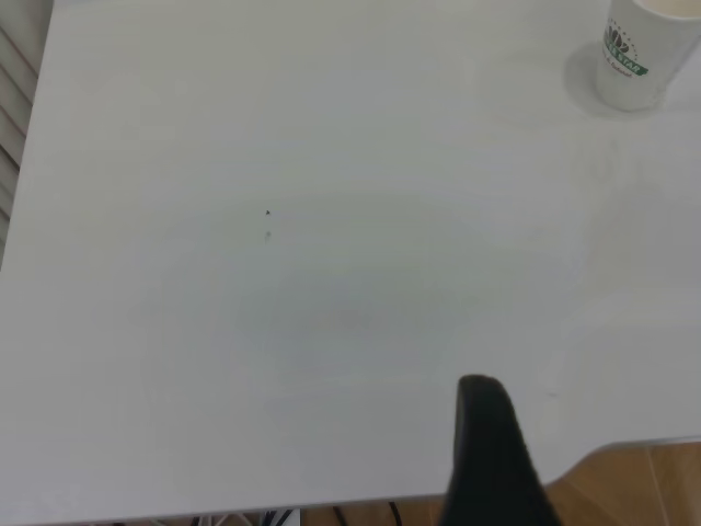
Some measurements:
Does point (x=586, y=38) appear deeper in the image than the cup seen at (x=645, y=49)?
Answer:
yes
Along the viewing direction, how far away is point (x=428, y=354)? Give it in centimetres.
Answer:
49.5cm
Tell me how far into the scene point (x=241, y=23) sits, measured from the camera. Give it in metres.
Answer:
0.645m
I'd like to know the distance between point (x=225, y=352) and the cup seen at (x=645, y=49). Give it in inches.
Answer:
15.4in
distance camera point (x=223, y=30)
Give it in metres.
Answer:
0.642m
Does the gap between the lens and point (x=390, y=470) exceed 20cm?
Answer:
yes
